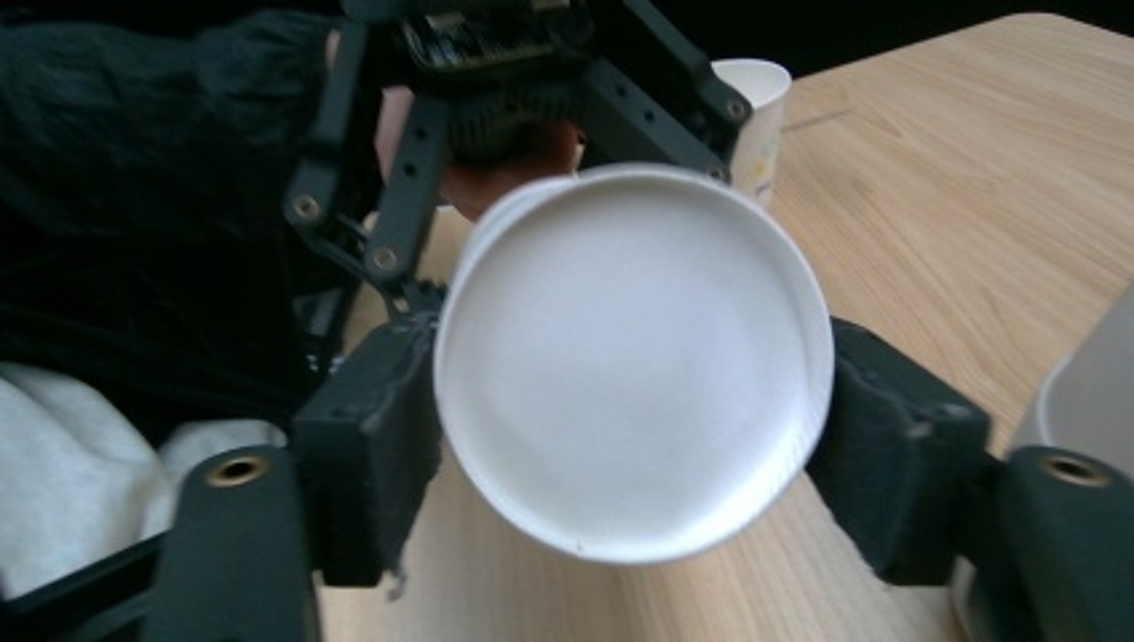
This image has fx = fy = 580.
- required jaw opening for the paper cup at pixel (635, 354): 54 millimeters
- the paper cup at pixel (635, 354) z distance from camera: 81 millimeters
